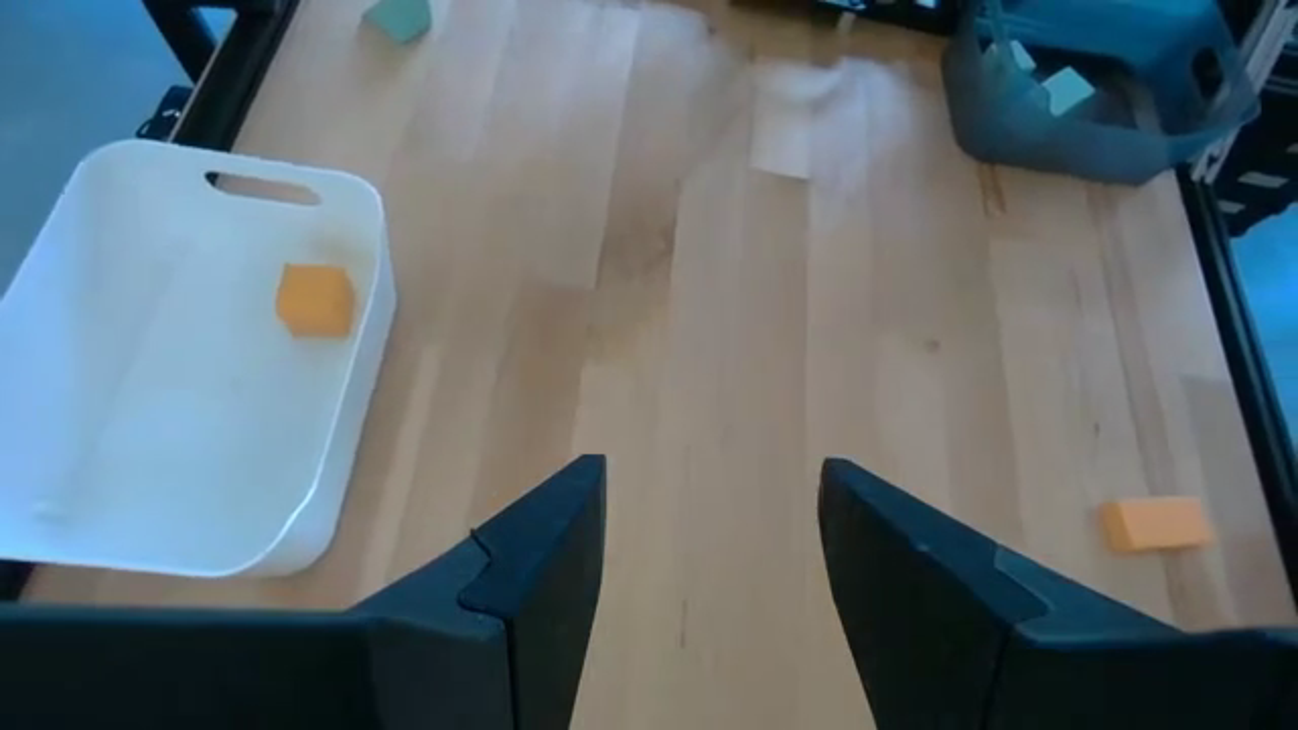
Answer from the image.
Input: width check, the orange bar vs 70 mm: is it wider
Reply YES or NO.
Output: NO
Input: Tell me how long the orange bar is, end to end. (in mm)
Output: 71 mm
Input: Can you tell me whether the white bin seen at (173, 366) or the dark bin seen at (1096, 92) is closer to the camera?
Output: The white bin
